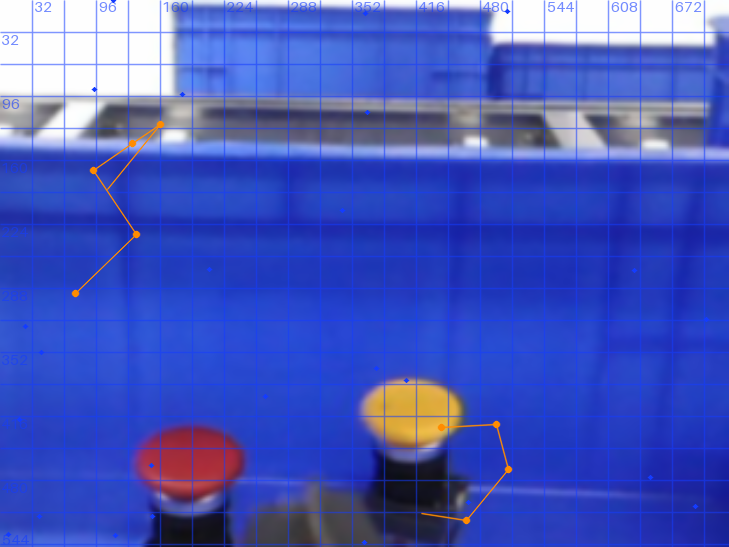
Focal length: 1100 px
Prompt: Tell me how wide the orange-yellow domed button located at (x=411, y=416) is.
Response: 38 millimetres

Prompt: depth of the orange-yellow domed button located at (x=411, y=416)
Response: 416 millimetres

